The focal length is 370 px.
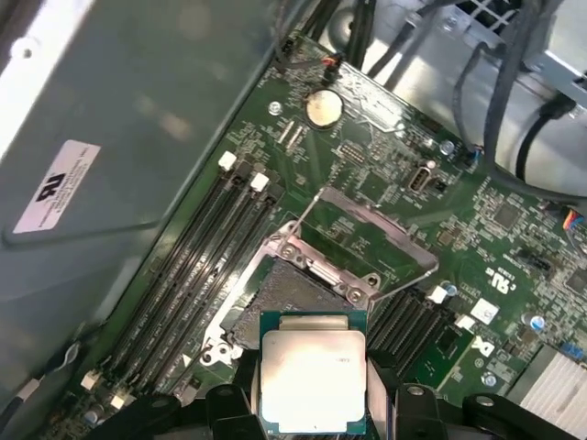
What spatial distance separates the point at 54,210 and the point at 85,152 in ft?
0.066

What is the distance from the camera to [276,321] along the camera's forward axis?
5.99 inches

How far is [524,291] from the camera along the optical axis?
0.213 m

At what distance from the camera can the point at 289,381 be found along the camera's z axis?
5.83 inches

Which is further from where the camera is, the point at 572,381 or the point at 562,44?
the point at 572,381

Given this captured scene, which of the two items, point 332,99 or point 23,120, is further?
point 332,99

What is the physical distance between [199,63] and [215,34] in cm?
1.2

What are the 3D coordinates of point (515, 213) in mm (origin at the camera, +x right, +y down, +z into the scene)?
(130, -7, 210)

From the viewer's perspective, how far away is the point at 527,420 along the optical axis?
9.5 centimetres

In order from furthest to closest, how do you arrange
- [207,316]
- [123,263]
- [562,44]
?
[207,316]
[123,263]
[562,44]

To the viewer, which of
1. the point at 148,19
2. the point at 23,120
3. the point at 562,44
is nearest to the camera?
the point at 23,120

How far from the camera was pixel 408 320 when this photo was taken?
0.695 ft

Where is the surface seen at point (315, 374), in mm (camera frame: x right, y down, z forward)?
(10, 61, 148)

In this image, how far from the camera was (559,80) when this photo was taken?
0.133m

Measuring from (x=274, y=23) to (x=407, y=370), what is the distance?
8.10 inches

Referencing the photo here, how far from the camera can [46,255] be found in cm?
11.8

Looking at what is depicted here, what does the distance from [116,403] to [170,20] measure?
19.9 centimetres

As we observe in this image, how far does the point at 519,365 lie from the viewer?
8.52 inches

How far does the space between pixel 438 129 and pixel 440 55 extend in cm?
5.2

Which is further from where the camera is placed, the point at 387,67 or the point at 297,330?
the point at 387,67

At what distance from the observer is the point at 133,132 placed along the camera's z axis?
0.122m

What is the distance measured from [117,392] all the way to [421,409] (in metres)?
0.177

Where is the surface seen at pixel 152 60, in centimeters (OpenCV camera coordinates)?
(-4.1, -4.9, 10.7)
